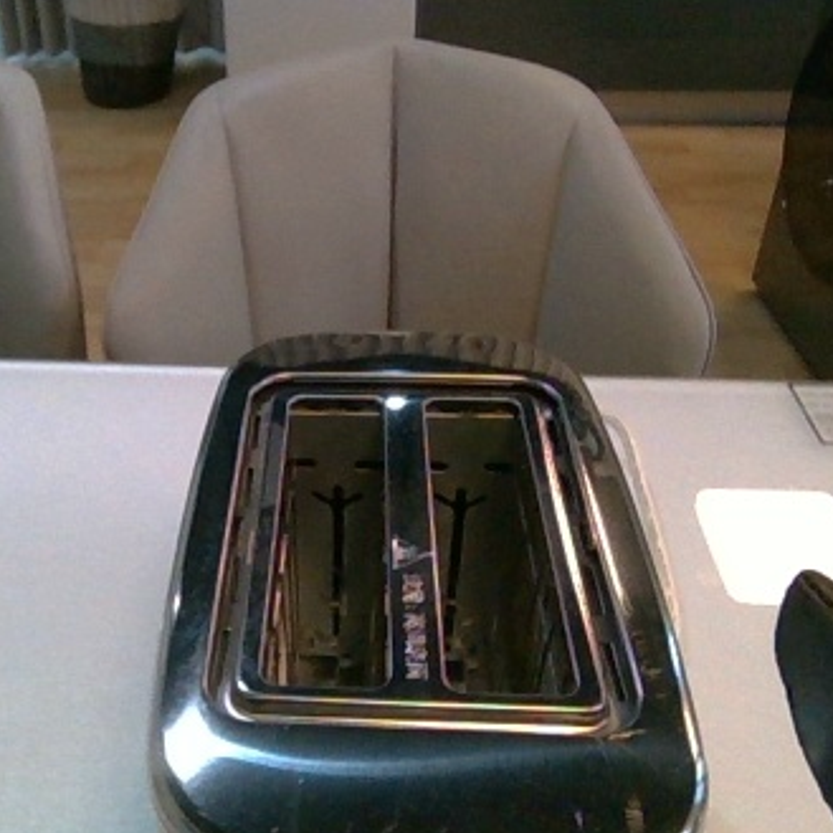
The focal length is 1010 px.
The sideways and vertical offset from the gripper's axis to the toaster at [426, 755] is 0.03 meters right and 0.15 meters down.
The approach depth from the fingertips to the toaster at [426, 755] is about 0.10 meters.
